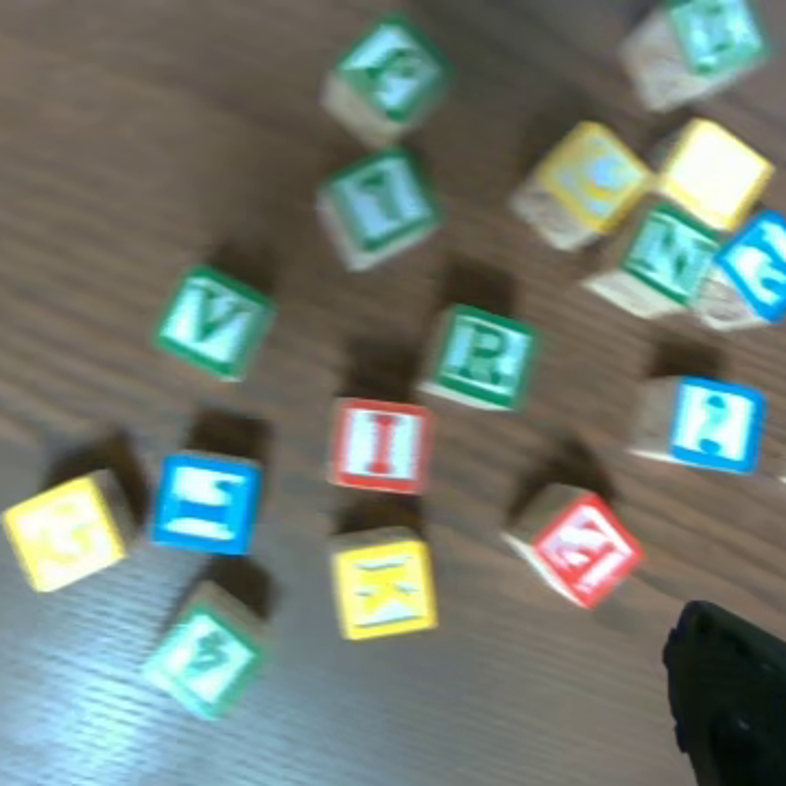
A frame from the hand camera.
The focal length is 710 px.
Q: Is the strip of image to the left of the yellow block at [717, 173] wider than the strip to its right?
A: Yes.
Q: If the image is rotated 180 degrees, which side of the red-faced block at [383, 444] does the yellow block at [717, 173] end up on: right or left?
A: Left.
